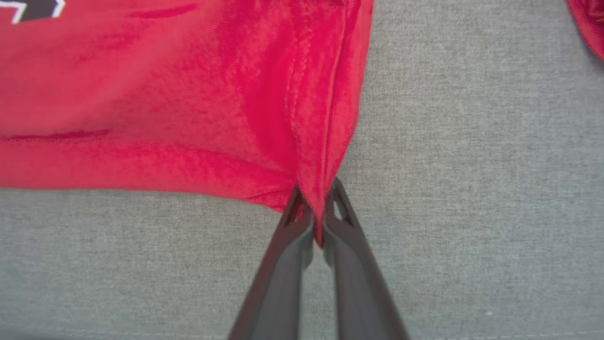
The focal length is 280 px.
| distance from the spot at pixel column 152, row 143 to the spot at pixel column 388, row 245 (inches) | 4 |
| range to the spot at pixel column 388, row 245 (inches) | 5 |
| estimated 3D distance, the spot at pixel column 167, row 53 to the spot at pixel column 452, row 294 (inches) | 6 |
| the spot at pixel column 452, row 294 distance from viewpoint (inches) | 5 |
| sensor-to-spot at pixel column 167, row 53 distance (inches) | 5 |
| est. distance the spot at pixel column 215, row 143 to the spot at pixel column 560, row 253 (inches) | 6 |
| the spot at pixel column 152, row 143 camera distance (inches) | 5 |
